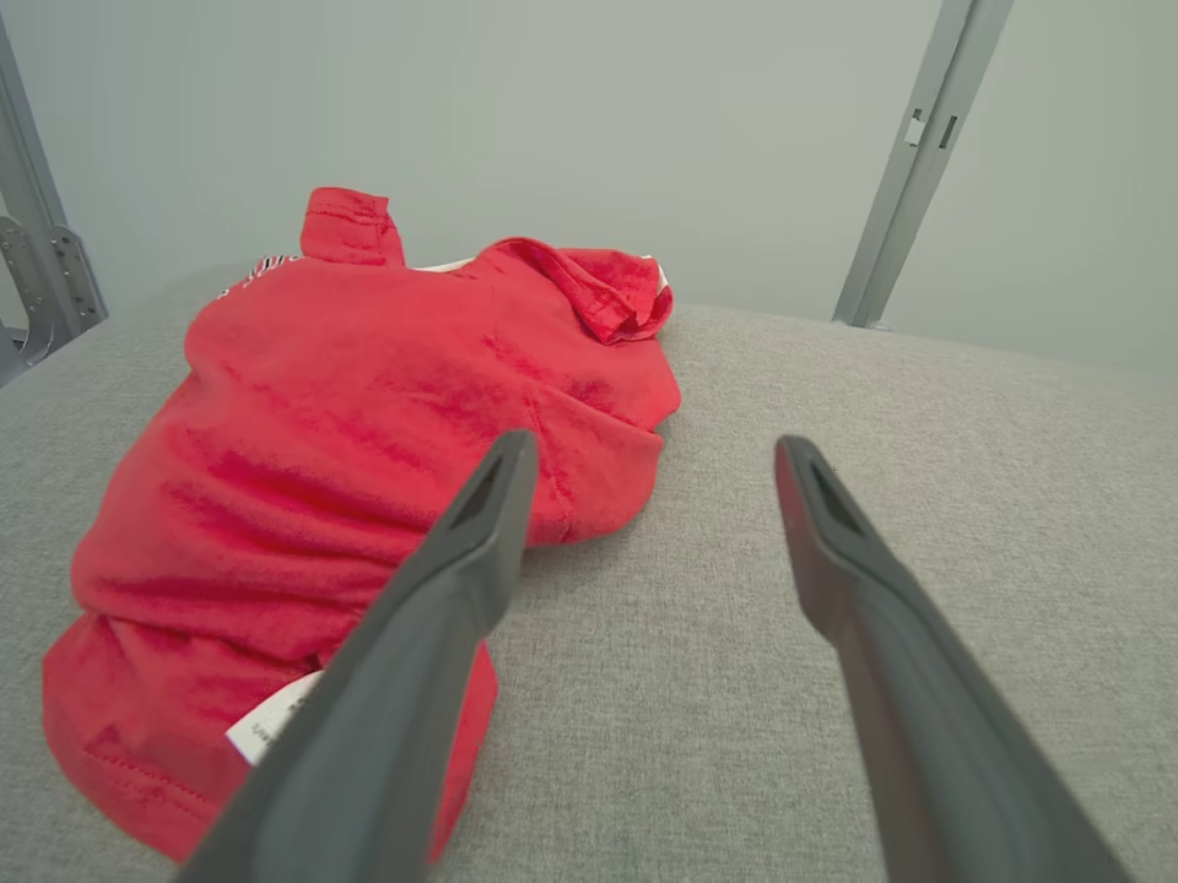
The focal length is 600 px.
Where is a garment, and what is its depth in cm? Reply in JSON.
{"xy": [344, 492], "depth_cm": 17.1}
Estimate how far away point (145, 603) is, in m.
0.160
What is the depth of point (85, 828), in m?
0.147
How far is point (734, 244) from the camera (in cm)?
71.1
